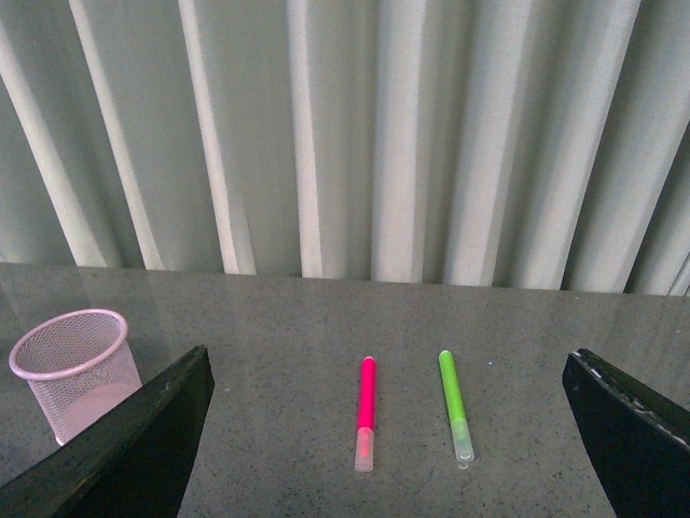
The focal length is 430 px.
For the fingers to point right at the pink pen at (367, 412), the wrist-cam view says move down.
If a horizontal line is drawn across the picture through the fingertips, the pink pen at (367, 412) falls below it.
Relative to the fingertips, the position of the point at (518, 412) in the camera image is lower.
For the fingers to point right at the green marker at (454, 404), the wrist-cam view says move down.
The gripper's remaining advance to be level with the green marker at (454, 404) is 0.22 m.
